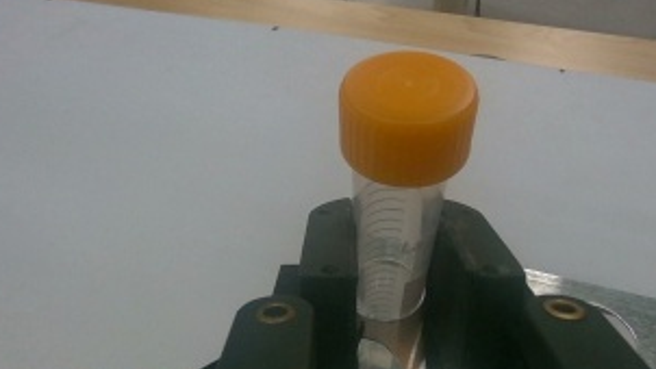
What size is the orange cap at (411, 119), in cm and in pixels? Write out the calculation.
True size ≈ 1.9 cm
Endpoints: (339, 119), (474, 119)
Size in pixels = 474 − 339 = 135 px
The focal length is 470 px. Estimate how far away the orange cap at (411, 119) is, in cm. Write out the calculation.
Distance from the camera = focal length × true size ÷ size in pixels = 470 × 1.9 ÷ 135 = 6.6 cm
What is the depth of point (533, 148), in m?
0.256
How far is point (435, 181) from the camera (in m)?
0.069
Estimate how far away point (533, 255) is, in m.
0.209
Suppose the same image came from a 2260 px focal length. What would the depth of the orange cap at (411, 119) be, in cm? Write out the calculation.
Distance from the camera = focal length × true size ÷ size in pixels = 2260 × 1.9 ÷ 135 = 31.8 cm
